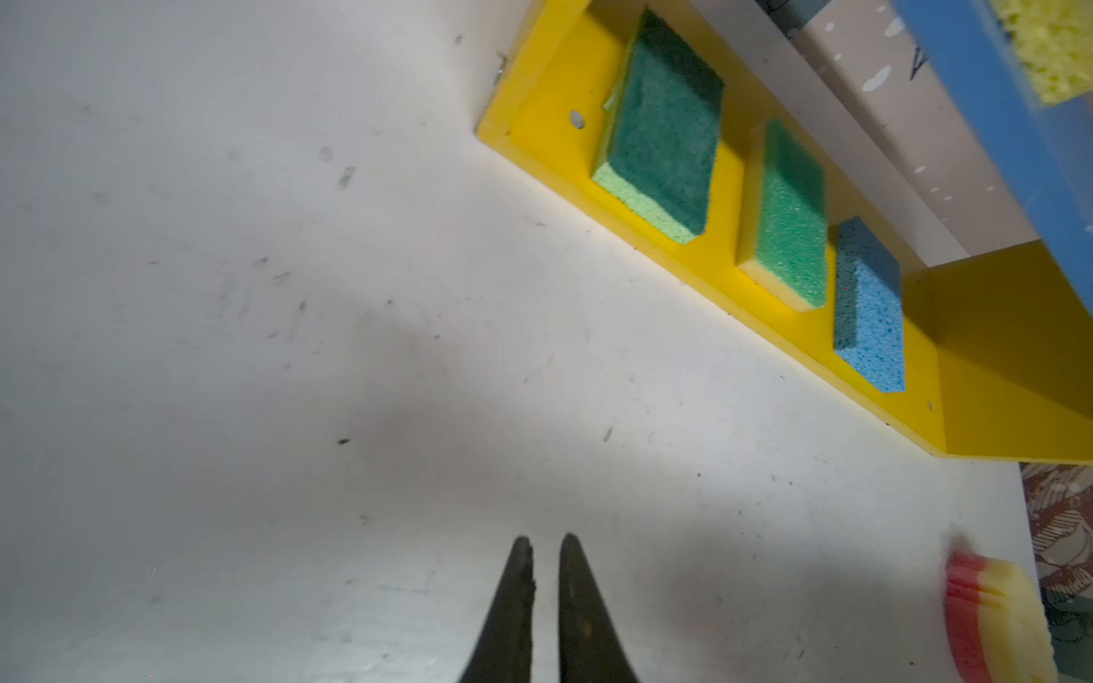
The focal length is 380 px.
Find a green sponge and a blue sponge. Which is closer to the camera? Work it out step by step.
Green sponge: pixel (658, 145), depth ~ 20.4 cm
Blue sponge: pixel (867, 266), depth ~ 31.6 cm
Depths: 20.4 < 31.6
Answer: green sponge
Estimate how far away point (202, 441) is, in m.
0.12
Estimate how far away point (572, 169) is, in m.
0.20
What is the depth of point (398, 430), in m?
0.15
